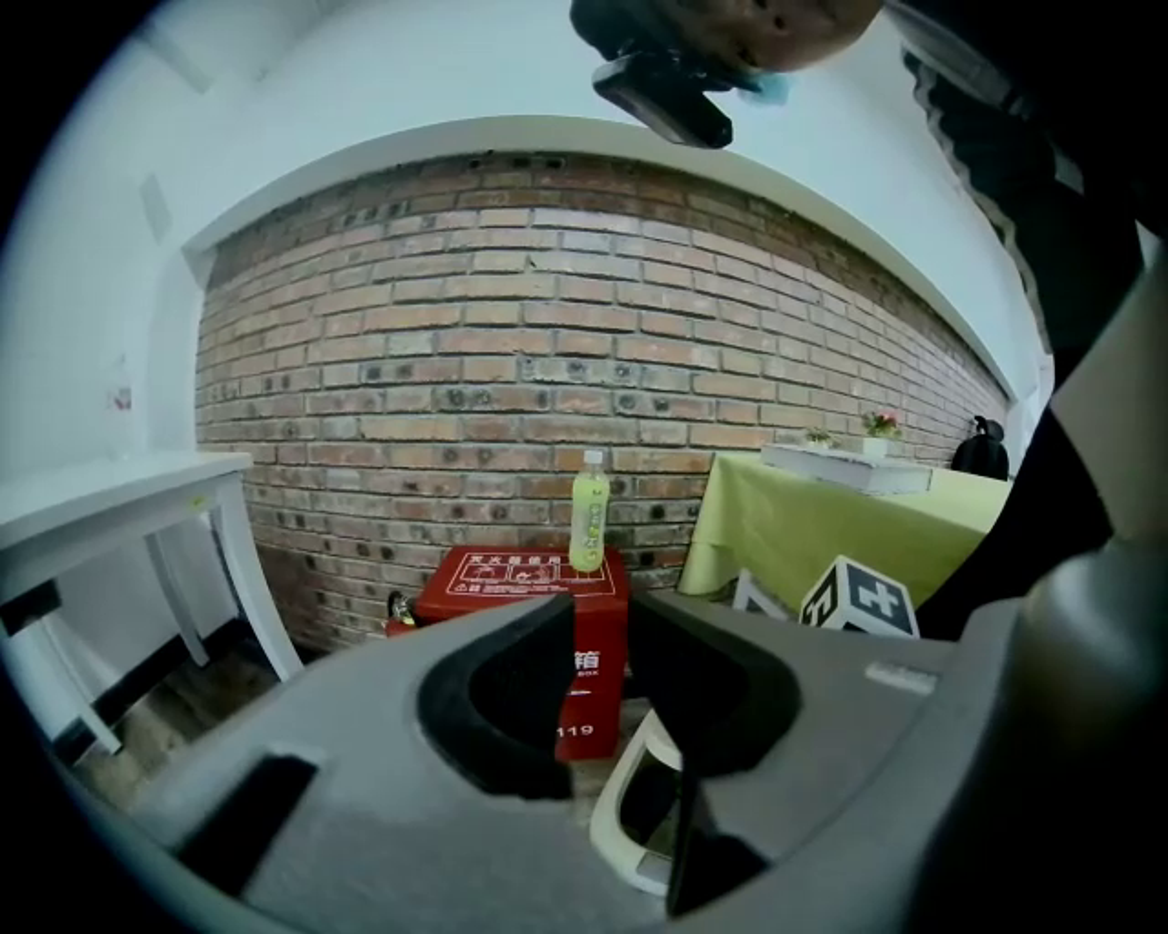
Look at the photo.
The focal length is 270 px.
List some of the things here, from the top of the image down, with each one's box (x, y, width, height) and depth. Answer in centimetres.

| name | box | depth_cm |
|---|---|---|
| potted flower plant | [805, 427, 33, 24] | 52.0 |
| green drink bottle | [569, 451, 41, 122] | 45.6 |
| red fire extinguisher box | [414, 545, 214, 216] | 44.1 |

